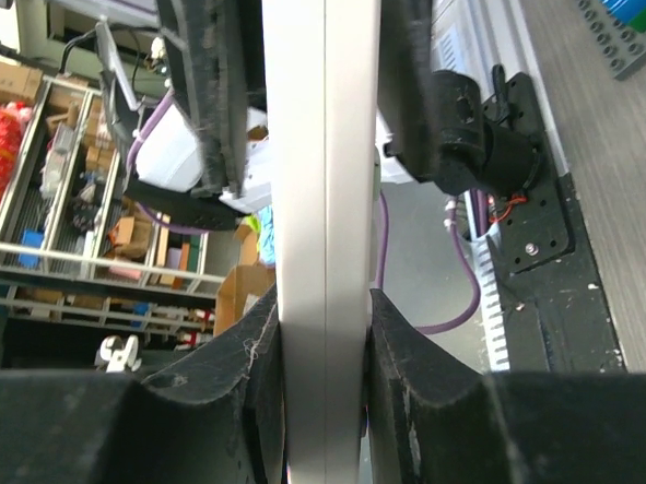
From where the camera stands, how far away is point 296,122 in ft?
0.295

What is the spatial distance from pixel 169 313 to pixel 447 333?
367.7cm

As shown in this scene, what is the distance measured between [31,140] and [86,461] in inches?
162.13

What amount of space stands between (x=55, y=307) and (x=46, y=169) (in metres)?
1.058

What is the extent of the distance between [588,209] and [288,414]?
0.357 m

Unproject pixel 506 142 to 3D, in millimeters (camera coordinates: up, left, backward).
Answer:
(87, -161, -407)

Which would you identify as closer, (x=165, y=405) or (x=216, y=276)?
(x=165, y=405)

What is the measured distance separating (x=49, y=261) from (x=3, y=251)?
28.0cm

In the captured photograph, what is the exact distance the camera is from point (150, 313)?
3858 millimetres

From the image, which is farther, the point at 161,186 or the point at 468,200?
the point at 468,200

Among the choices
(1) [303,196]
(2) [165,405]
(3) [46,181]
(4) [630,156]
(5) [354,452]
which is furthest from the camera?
(3) [46,181]

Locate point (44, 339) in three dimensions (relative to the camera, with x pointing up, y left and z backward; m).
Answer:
(-0.796, 2.277, -3.923)

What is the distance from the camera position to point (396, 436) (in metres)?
0.070

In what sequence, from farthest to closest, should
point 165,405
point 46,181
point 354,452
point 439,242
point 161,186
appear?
1. point 46,181
2. point 439,242
3. point 161,186
4. point 354,452
5. point 165,405

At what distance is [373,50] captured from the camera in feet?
0.278

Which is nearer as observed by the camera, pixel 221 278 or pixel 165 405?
pixel 165 405

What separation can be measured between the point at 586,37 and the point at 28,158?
388.2 centimetres

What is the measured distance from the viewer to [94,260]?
3.374 metres

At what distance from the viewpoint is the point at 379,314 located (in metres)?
0.110

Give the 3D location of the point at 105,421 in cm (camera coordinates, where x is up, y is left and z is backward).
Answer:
(-1.3, 1.6, -3.5)

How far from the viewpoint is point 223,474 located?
6.2 cm

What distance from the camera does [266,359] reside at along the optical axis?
8.7 cm

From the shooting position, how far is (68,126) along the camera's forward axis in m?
3.632
